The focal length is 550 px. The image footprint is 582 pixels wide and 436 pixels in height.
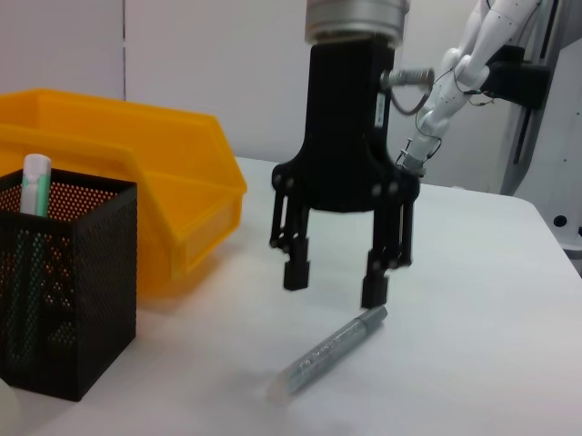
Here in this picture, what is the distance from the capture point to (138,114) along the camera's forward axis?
0.499 metres

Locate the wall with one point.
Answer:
(209, 74)

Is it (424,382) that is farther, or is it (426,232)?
(426,232)

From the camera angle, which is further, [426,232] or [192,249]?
[426,232]

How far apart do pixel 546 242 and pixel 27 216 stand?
1.739ft

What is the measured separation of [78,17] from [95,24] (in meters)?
0.024

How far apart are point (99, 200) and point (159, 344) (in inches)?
4.06

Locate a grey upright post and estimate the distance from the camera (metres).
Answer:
(530, 146), 1.928 metres

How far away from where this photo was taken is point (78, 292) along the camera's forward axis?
28.9 cm

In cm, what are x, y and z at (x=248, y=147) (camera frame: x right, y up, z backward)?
(-5.6, 11.1, -84.7)

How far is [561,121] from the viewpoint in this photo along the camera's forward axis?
186.7cm

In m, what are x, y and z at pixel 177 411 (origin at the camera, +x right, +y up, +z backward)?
(-0.060, -0.107, -0.312)

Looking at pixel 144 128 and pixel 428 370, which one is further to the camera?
pixel 144 128

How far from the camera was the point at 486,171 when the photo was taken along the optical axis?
2330mm

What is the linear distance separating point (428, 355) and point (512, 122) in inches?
70.96

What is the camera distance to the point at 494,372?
0.374 metres

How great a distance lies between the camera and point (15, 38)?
0.819m

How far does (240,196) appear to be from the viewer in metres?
0.490

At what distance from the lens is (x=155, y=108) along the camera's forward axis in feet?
1.628
